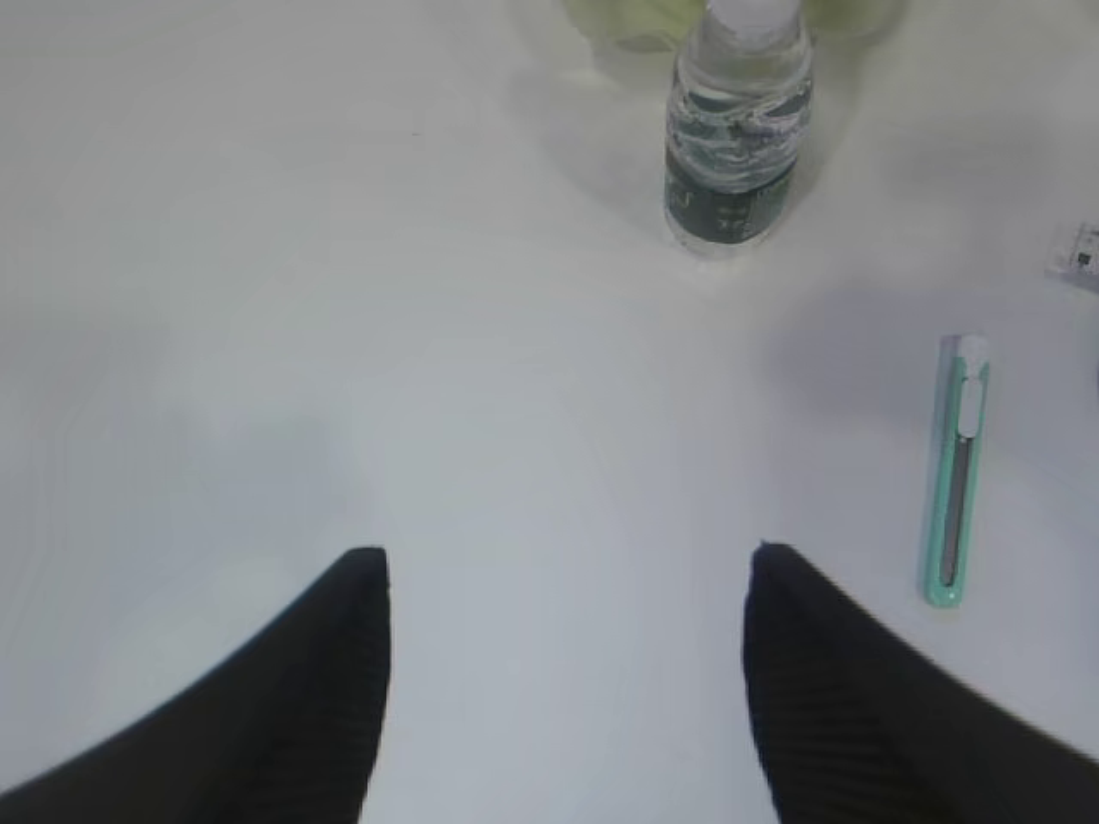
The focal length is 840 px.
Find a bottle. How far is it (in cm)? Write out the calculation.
Location: (742, 81)
Endpoints: (666, 126), (805, 130)
Size in pixels = √((805 - 666)² + (130 - 126)²) = 139 px
Actual size ≈ 5.6 cm
Distance = focal length × actual size / size in pixels = 840 × 5.6 / 139 = 33.8 cm
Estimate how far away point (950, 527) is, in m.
0.388
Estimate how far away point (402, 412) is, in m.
0.440
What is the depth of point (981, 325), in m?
0.418
